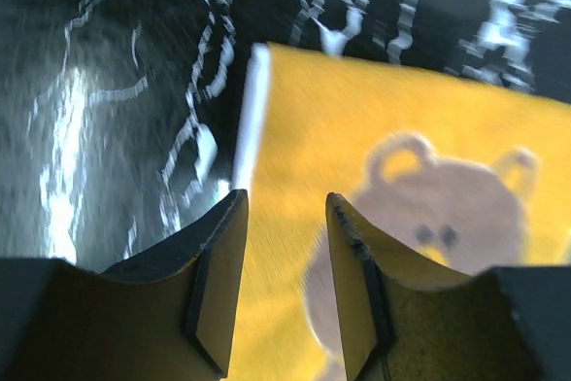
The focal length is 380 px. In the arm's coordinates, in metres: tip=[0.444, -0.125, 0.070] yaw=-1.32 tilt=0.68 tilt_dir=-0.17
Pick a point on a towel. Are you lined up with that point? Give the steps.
Towel: at (446, 142)
Where the gripper would land if lowered straight down: (262, 175)
Gap right in the image ≈ 0.102 m
Gap up in the image ≈ 0.012 m
Image right, in the arm's axes = (cos(yaw), sin(yaw)) = (cos(-1.32), sin(-1.32)) = (0.248, -0.969)
Image up, in the arm's axes = (-sin(yaw), cos(yaw)) = (0.969, 0.248)
Move = gap right × image right + gap up × image up = 0.102 × (0.248, -0.969) + 0.012 × (0.969, 0.248) = (0.037, -0.096) m
New position = tip + move = (0.444, -0.125) + (0.037, -0.096) = (0.481, -0.221) m
Distance to move = √(0.037² + (-0.096)²) = 0.103 m
Lined up (within 0.02 m)? 0.103 ≥ 0.02, so no
